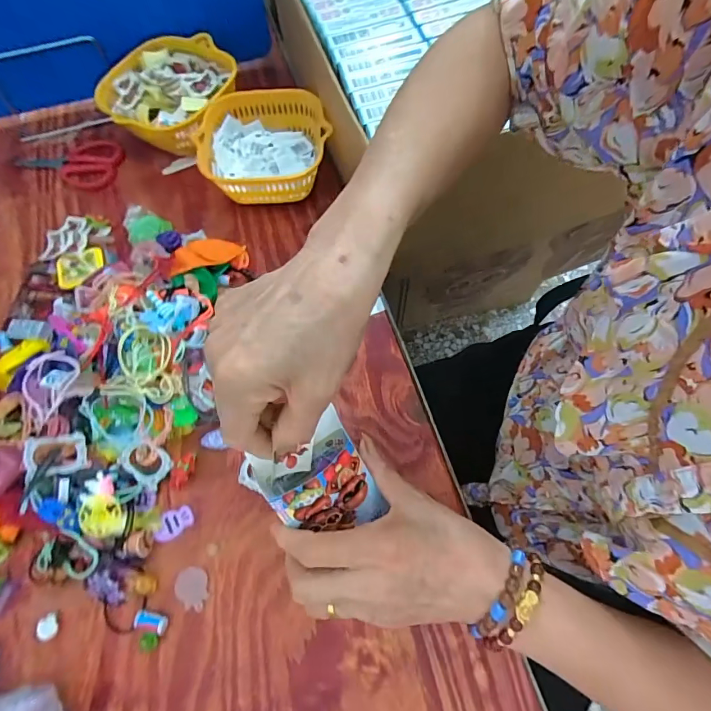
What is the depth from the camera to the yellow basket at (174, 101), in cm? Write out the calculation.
Opposite edges: (204, 33), (139, 138)
Physical size across the line of sight ≈ 15.4 cm
Size in the image = √((204 − 139)² + (138 − 33)²) = 123 px
Focal length ≈ 420 px
Depth = focal length × physical size ÷ size in the image = 420 × 15.4 ÷ 123 = 52.6 cm
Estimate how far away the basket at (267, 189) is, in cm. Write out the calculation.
Opposite edges: (193, 134), (332, 133)
Physical size across the line of sight ≈ 16.0 cm
Size in the image = √((332 − 193)² + (134 − 133)²) = 139 px
Depth = focal length × physical size ÷ size in the image = 420 × 16.0 ÷ 139 = 48.3 cm
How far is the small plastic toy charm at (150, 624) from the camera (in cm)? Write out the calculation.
Opposite edges: (134, 617), (168, 626)
Physical size across the line of sight ≈ 2.7 cm
Size in the image = √((168 − 134)² + (626 − 617)²) = 35 px
Depth = focal length × physical size ÷ size in the image = 420 × 2.7 ÷ 35 = 32.4 cm
